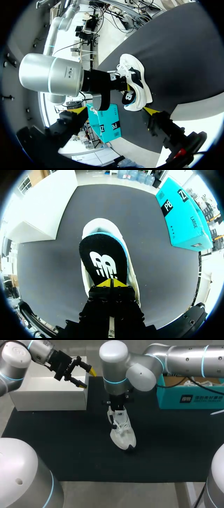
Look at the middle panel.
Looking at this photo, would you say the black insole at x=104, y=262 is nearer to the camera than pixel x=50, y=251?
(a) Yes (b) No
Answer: a
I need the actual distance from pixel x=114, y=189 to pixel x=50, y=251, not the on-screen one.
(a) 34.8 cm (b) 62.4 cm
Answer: a
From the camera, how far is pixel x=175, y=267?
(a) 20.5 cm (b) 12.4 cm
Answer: a
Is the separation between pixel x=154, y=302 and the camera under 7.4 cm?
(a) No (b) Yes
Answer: a
